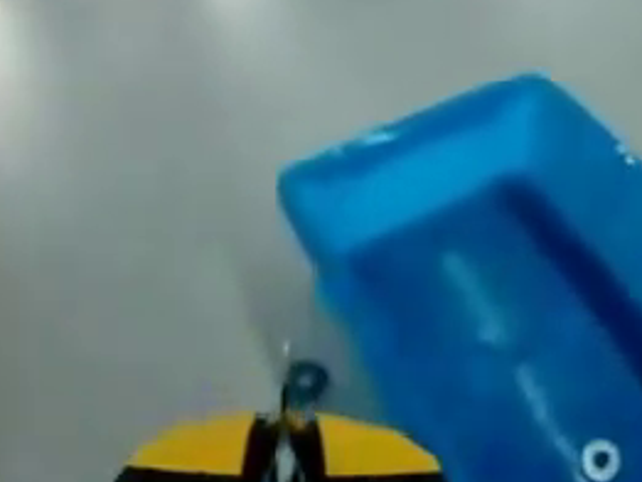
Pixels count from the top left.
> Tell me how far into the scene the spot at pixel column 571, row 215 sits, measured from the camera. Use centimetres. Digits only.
20
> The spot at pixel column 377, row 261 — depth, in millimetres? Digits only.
215
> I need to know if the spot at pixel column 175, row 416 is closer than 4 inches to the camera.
no
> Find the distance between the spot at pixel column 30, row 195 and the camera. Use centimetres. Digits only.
27
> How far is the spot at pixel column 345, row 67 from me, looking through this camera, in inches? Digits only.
12
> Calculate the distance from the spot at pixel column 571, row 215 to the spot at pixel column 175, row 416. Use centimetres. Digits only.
18
